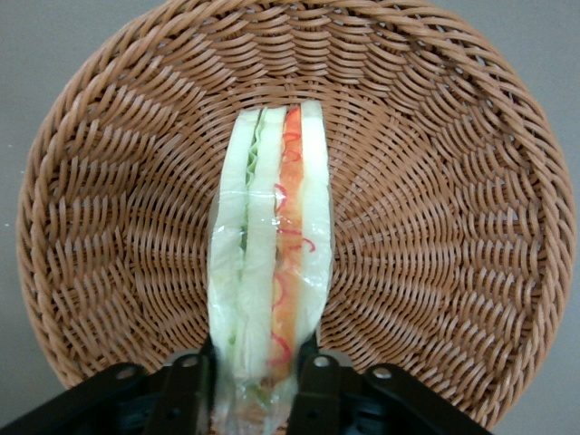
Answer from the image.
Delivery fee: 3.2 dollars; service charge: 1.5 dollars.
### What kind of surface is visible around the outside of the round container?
It is a plain grey surface.

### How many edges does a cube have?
A cube has 12 edges.

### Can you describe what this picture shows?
A black gripper is at a sandwich in clear plastic wrapping, seen from above over a round woven basket.

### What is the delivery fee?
3.2 dollars

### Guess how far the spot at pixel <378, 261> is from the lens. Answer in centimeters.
approximately 22.7 cm

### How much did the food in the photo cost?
The photo doesn't show its price.

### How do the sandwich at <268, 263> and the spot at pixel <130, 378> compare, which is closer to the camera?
the spot at pixel <130, 378>

